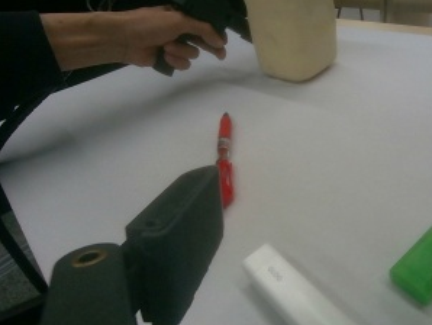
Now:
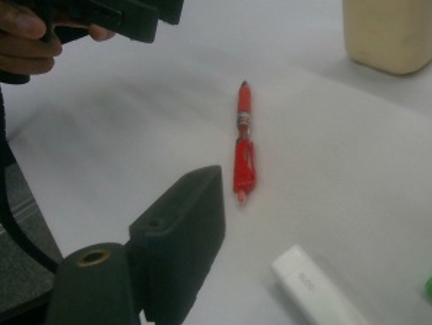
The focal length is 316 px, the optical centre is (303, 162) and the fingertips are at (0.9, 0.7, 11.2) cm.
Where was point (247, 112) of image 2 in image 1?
[227, 137]
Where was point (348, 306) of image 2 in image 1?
[318, 296]
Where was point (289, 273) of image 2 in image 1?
[259, 267]
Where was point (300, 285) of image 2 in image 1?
[270, 277]
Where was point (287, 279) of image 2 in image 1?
[257, 273]
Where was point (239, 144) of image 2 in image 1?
[218, 163]
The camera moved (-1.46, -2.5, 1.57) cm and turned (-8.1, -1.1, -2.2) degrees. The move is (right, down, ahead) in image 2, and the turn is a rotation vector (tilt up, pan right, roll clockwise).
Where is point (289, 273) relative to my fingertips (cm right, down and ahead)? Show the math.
In image 1: (259, 267)
Lens distortion: small
Corrected for the turn = (259, 267) rotated by (8.1, 1.1, 2.2) degrees = (264, 218)
Shift in y = 218 - 273 = -55 px
Pixels from centre = 218 - 162 = 56 px
Depth = (focal length × move down - pixels from centre × move ahead) / shift = (316 × (-2.5) - 56 × 1.57) / (-55) = (-790 - 87.92) / (-55) = -877.92 / (-55) = 16.0 cm
Right of the camera = (x - centre x) × depth / focal length = (289 - 303) × 16.0 / 316 = -0.7 cm
Down from the camera = (y - centre y) × depth / focal length = (273 - 162) × 16.0 / 316 = 5.6 cm
From the fingertips = (right, down, depth) - fingertips = (-0.7, 5.6, 16.0) - (0.9, 0.7, 11.2) = (-1.6, 4.9, 4.8) cm
If I closed now, would that point be between the fingertips? no
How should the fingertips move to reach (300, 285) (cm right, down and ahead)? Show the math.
In image 1: (270, 277)
Lens distortion: small
Corrected for the turn = (270, 277) rotated by (8.1, 1.1, 2.2) degrees = (274, 227)
Shift in y = 227 - 285 = -58 px
Pixels from centre = 227 - 162 = 65 px
Depth = (focal length × move down - pixels from centre × move ahead) / shift = (316 × (-2.5) - 65 × 1.57) / (-58) = (-790 - 102.05) / (-58) = -892.05 / (-58) = 15.4 cm
Right of the camera = (x - centre x) × depth / focal length = (300 - 303) × 15.4 / 316 = -0.1 cm
Down from the camera = (y - centre y) × depth / focal length = (285 - 162) × 15.4 / 316 = 6.0 cm
From the fingertips = (right, down, depth) - fingertips = (-0.1, 6.0, 15.4) - (0.9, 0.7, 11.2) = (-1.0, 5.3, 4.2) cm
If I closed now, would that point be between the fingertips? no
